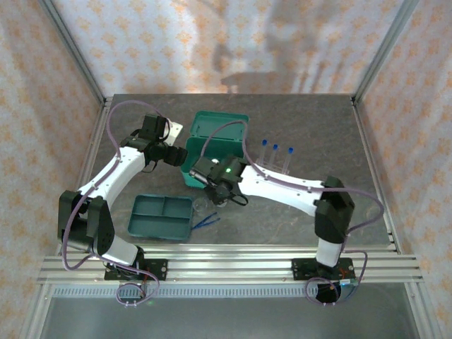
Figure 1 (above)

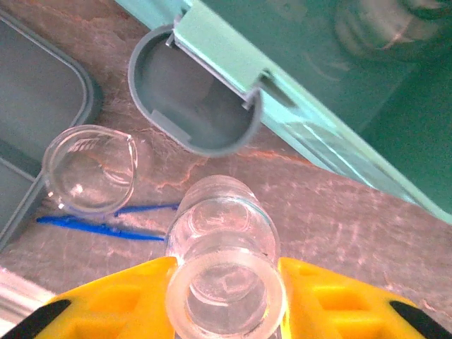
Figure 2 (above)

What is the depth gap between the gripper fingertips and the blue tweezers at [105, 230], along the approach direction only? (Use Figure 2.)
Roughly 9.6 centimetres
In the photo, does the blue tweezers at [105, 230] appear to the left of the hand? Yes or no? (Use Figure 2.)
Yes
